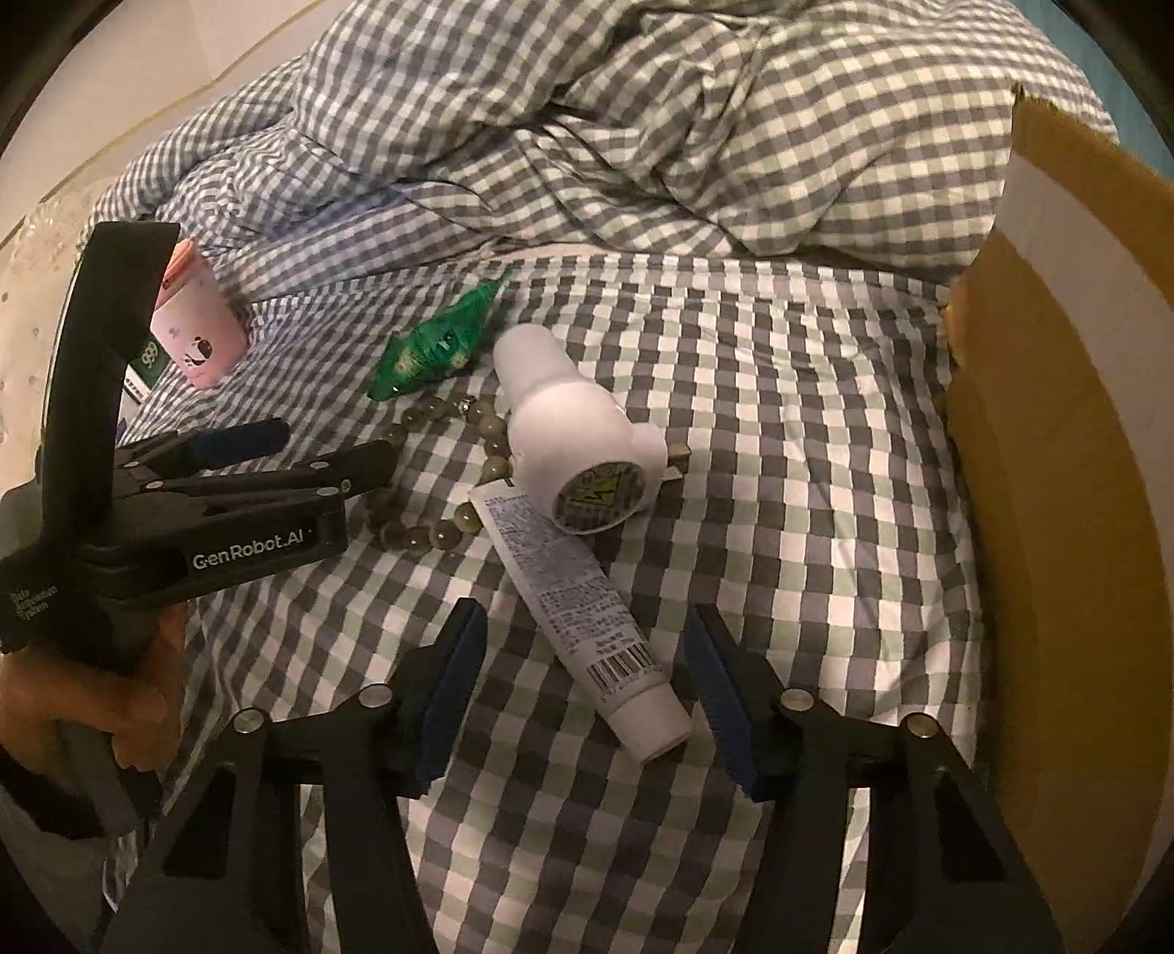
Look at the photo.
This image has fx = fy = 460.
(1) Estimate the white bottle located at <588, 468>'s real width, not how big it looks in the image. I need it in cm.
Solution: Just about 4.2 cm.
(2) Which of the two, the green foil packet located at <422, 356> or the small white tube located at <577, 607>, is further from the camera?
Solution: The green foil packet.
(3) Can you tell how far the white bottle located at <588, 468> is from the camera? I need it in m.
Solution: The white bottle located at <588, 468> sits about 0.131 m away.
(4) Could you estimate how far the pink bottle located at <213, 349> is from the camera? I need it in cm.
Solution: Depth: 30.1 cm.
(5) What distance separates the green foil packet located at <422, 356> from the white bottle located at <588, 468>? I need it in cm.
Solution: About 12.7 cm apart.
